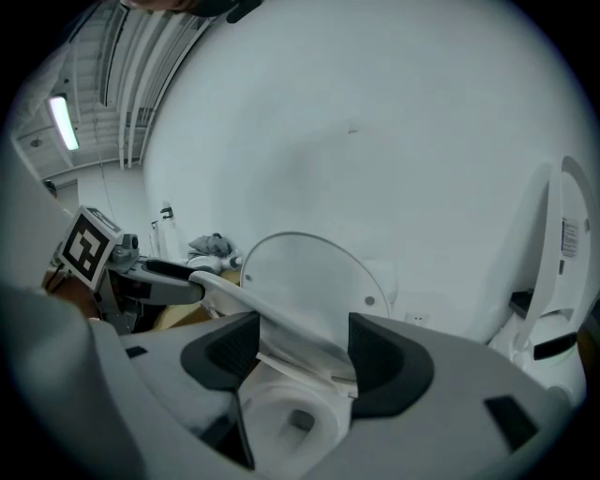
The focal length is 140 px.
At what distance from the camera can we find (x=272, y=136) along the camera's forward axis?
1.392ft

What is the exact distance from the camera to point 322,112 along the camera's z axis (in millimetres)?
327

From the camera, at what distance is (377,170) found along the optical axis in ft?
1.049

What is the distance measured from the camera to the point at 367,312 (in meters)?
0.199

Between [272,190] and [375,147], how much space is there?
36.0cm

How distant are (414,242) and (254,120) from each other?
695mm

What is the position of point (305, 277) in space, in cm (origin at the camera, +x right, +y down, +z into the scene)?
(0.6, 6.2, 24.6)

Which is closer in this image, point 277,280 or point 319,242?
point 319,242

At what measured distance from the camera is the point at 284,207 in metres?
0.489

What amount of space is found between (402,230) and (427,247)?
0.089m

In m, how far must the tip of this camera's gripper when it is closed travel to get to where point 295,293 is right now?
0.165

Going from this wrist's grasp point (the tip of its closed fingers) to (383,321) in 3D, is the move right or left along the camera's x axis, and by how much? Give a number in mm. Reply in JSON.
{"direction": "right", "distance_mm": 57}

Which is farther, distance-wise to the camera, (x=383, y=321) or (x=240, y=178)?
(x=240, y=178)

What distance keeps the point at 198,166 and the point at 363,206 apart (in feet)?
3.149

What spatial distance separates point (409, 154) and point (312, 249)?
1.133 ft

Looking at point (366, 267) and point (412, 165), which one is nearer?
point (366, 267)

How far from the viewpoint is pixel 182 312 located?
1.007ft

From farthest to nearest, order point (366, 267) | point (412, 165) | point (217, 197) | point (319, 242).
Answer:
1. point (217, 197)
2. point (412, 165)
3. point (319, 242)
4. point (366, 267)

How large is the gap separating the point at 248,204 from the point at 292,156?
0.910ft

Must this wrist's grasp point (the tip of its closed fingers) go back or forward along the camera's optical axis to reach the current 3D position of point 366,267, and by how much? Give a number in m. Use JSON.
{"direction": "forward", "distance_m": 0.084}

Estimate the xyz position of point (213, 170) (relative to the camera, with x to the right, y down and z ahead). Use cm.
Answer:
(-47.3, -38.9, 63.1)

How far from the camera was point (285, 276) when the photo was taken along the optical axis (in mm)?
268

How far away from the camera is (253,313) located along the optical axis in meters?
0.089

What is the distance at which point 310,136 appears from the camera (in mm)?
369

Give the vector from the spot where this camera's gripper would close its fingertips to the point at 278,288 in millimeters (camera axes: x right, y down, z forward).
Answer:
(-41, 42, 178)

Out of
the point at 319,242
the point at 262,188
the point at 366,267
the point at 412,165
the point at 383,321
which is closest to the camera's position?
the point at 383,321

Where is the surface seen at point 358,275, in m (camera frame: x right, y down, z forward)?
(0.084, 0.048, 0.197)
